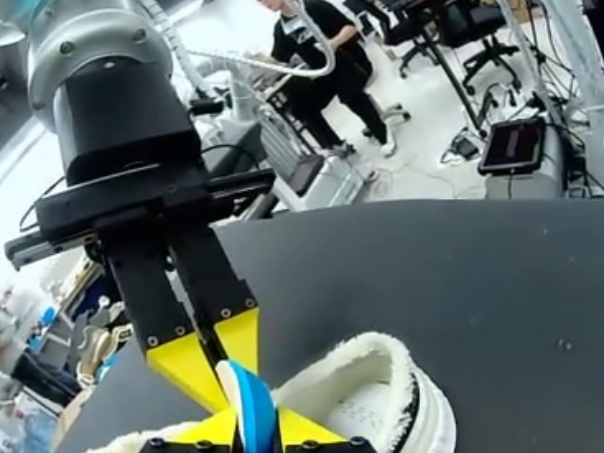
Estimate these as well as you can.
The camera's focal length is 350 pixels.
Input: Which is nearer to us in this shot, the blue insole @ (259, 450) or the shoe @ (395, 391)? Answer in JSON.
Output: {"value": "blue insole"}
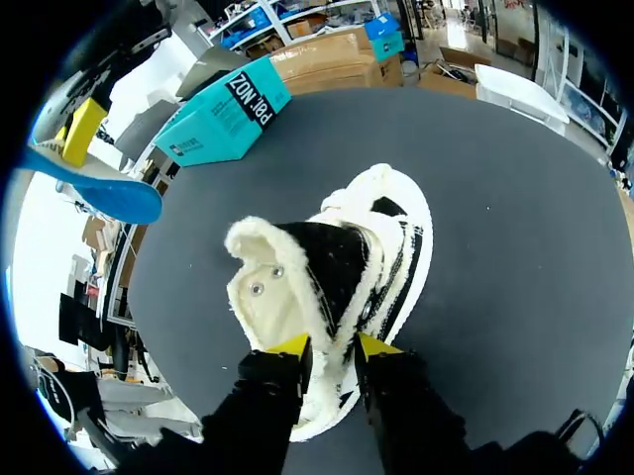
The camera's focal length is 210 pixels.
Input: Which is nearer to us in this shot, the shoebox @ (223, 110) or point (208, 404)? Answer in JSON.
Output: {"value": "point (208, 404)"}
